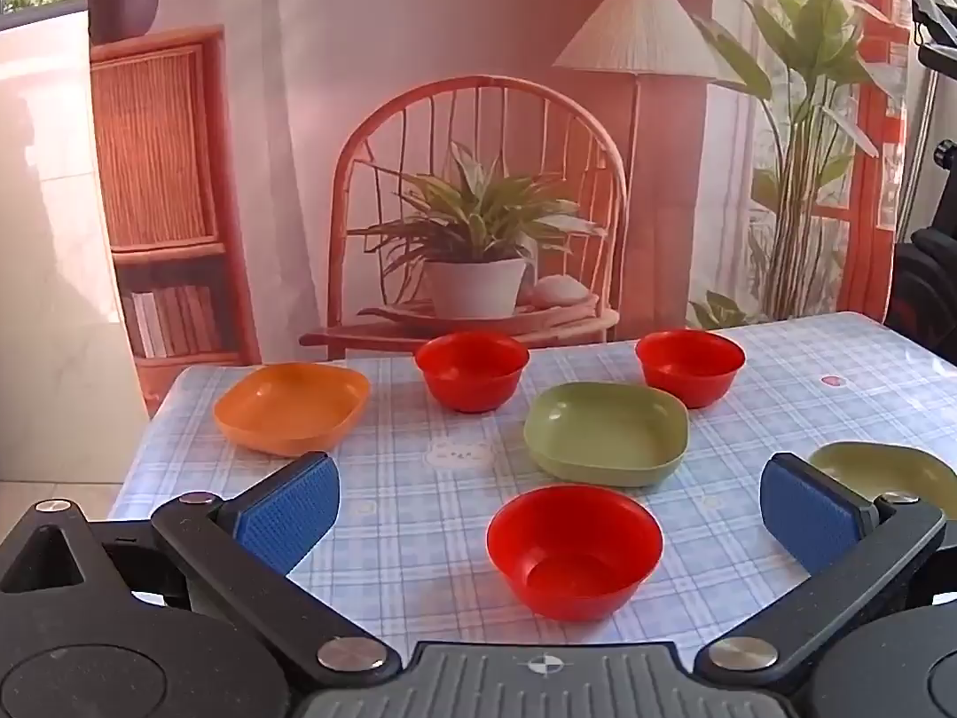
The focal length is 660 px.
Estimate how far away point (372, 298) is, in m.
0.897
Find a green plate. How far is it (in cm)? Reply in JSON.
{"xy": [607, 431], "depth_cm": 60.3}
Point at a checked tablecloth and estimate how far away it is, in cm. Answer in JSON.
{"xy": [871, 403], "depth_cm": 66.1}
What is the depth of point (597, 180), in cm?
90.3
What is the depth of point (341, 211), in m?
0.840
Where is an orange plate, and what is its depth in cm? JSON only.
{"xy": [292, 407], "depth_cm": 63.6}
